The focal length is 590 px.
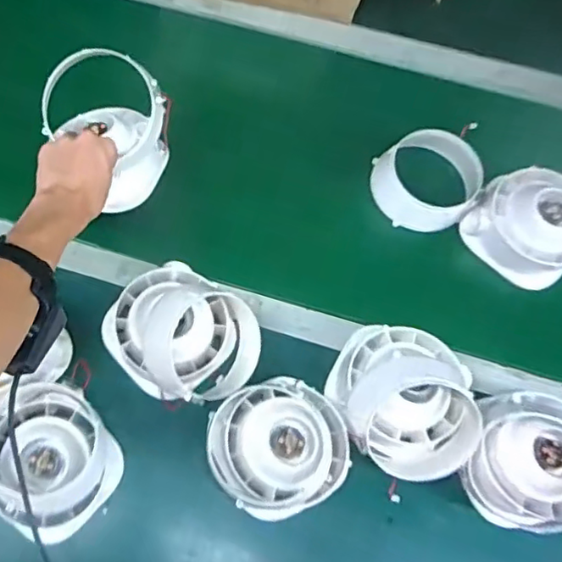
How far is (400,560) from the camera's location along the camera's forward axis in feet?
2.224

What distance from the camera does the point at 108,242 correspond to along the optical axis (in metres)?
0.729

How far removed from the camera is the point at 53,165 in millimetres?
524

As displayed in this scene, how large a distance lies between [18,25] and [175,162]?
1.162 ft

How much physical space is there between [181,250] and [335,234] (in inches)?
8.94

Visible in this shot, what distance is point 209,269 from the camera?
82.1cm

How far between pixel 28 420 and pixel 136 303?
175 mm

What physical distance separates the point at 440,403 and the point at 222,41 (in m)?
0.612

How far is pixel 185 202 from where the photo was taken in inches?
31.14

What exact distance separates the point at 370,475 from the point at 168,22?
26.93 inches

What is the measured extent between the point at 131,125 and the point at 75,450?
380 millimetres

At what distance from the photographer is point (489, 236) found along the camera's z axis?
32.16 inches

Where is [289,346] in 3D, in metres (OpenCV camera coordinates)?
(0.002, 0.080, 0.725)

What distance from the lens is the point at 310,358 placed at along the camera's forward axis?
72.4 cm

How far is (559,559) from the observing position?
70.8 centimetres

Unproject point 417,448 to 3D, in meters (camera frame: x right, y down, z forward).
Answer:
(0.134, 0.180, 0.675)

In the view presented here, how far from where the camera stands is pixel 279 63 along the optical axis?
96.6 centimetres

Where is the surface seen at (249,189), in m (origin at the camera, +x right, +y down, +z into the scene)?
(-0.052, -0.125, 0.829)
